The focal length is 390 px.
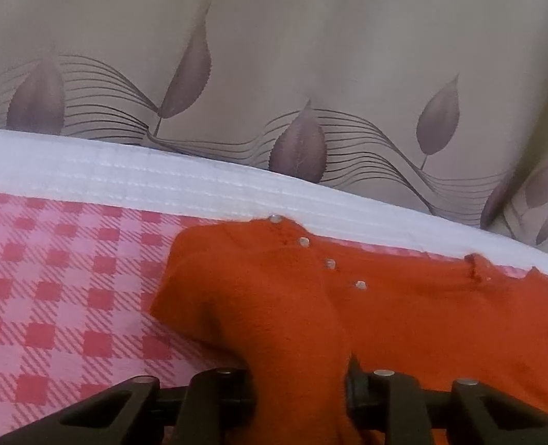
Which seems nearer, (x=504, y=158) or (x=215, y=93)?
(x=215, y=93)

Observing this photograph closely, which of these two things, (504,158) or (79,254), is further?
(504,158)

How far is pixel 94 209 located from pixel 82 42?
148 mm

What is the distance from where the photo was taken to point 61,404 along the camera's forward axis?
0.111 meters

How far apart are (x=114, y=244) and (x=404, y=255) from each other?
0.699ft

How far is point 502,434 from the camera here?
0.058 m

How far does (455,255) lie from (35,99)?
40.6 cm

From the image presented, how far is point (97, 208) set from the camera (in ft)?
0.722

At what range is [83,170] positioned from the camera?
0.252m

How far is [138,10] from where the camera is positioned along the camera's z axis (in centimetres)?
25.2

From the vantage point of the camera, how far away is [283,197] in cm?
31.2

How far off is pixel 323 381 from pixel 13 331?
125 mm

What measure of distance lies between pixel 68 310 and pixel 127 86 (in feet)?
0.665

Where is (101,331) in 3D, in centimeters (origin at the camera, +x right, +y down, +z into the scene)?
(-7.3, 4.3, 14.5)

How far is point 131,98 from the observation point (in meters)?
0.289

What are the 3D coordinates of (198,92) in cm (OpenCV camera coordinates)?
(-6.2, -10.7, 29.8)

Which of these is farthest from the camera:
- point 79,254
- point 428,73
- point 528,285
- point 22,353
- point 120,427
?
point 428,73

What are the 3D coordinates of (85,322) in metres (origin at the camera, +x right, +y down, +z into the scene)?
(-0.081, 0.040, 0.147)

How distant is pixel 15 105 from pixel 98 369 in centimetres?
26.3

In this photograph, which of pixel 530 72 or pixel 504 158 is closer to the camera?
pixel 530 72

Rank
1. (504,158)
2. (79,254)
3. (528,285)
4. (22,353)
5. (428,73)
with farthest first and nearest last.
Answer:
(504,158), (428,73), (528,285), (79,254), (22,353)

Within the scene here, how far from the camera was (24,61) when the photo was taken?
0.817ft

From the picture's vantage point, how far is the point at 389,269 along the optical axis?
249 millimetres
